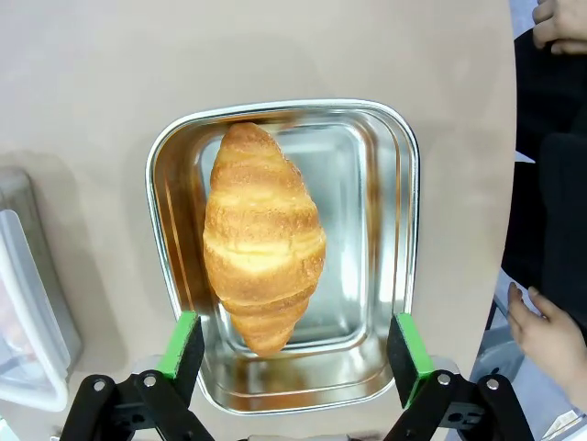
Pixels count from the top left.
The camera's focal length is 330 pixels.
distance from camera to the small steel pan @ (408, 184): 6 inches.
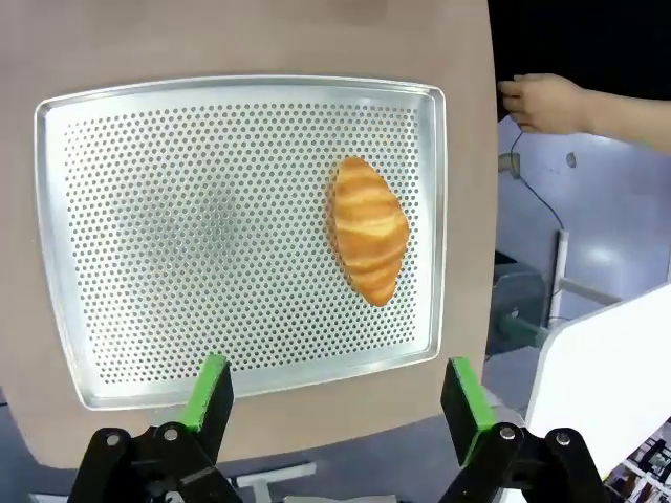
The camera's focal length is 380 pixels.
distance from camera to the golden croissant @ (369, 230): 13 inches.
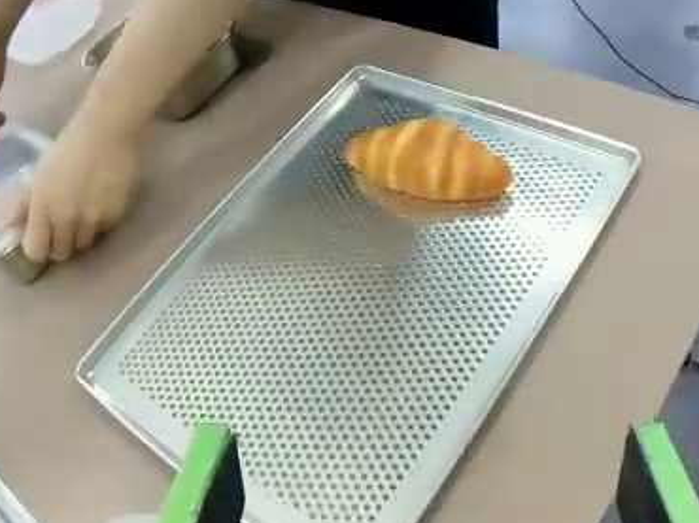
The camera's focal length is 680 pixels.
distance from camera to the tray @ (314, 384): 19 inches.
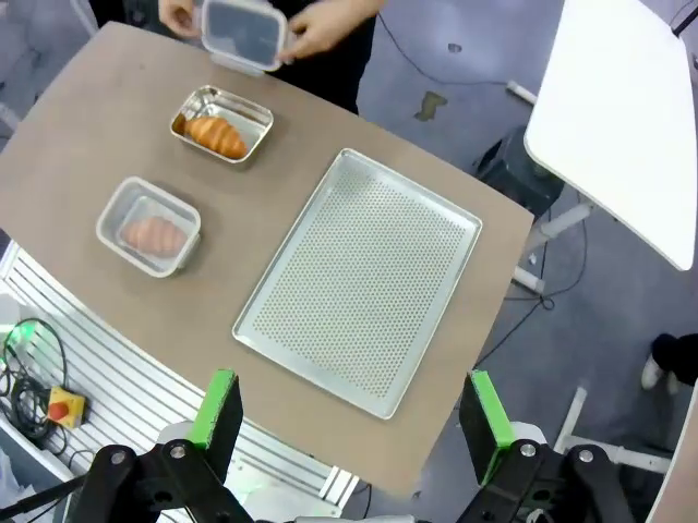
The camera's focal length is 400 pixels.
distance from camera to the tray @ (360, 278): 27 inches.
